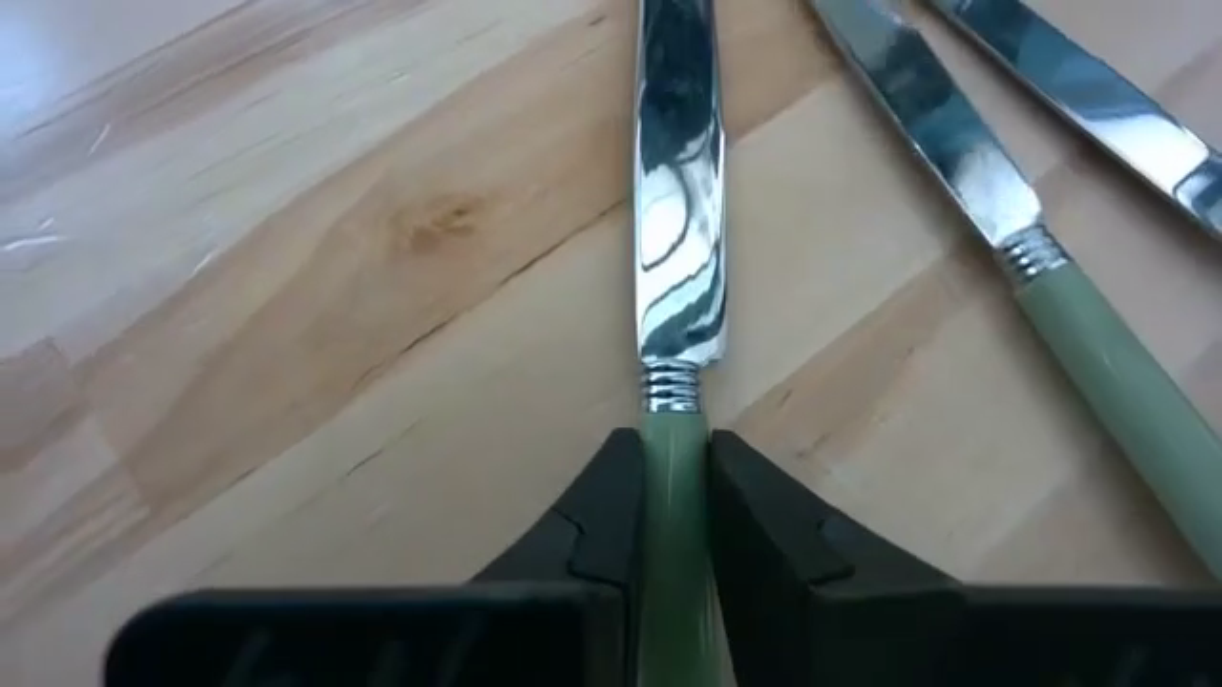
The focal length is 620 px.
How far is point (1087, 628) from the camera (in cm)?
3.5
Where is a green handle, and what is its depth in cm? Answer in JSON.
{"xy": [1165, 436], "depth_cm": 8.9}
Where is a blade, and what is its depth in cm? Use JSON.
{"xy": [892, 60], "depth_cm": 10.7}
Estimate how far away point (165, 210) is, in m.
0.108
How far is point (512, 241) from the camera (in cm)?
10.6
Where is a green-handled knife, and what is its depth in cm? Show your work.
Position in the image: (680, 140)
Endpoints: (638, 343), (722, 343)
Apparent size = 722 - 638 = 84 px
Actual size ≈ 1.3 cm
Distance from the camera = focal length * actual size / apparent size = 620 * 1.3 / 84 = 9.6 cm
